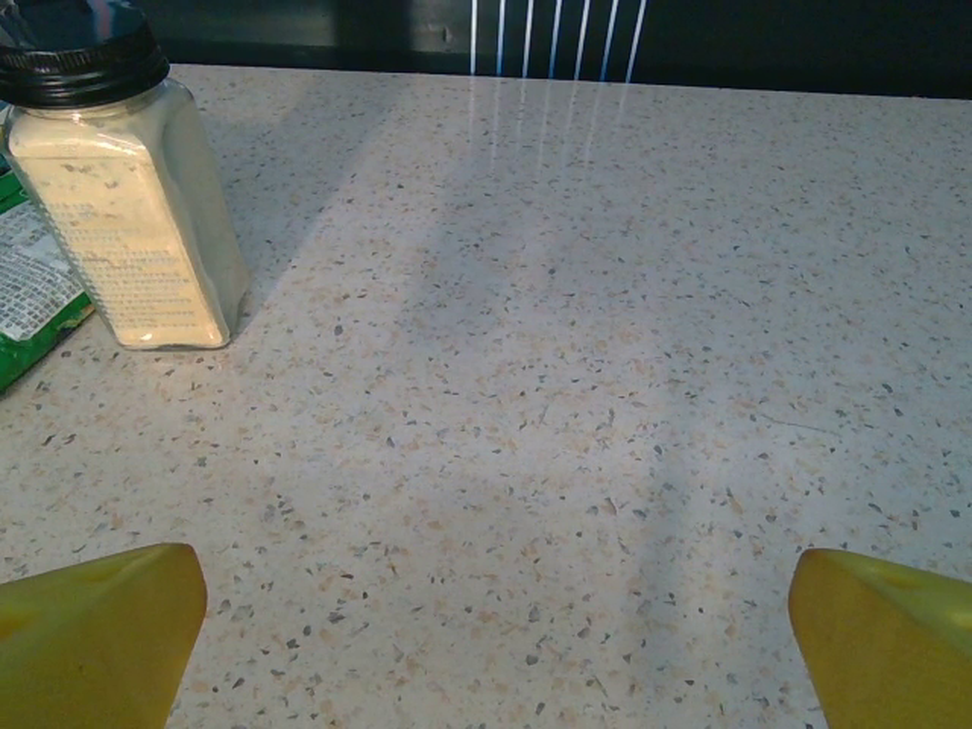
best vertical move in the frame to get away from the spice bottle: down
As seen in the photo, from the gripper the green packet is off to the left.
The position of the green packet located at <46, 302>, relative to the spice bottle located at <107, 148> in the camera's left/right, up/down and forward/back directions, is 5 centimetres to the left, 4 centimetres down and 5 centimetres forward.
